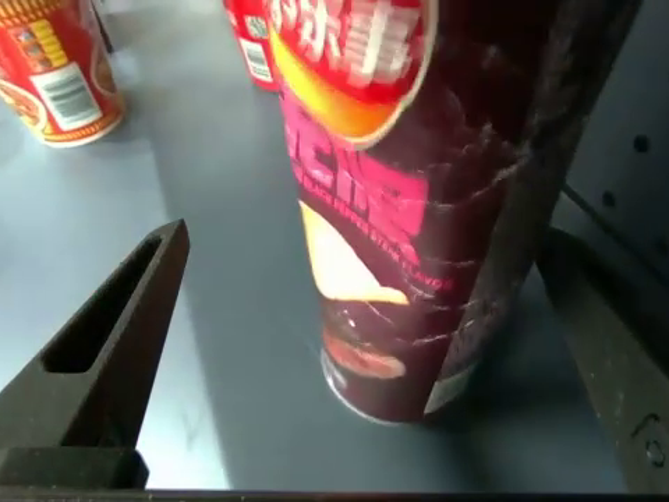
### Estimate, in the real 3D scene, the distance from the point at (463, 350) to the point at (113, 382). No need to be exact. Reply in plain English.
That's roughly 10 cm.

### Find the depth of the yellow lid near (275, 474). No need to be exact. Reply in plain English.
I can't tell, because I don't see any yellow lid.

### Can you tell how far the point at (418, 442) is from the camera? No need to be exact. Reply in plain English.
That's 20 cm.

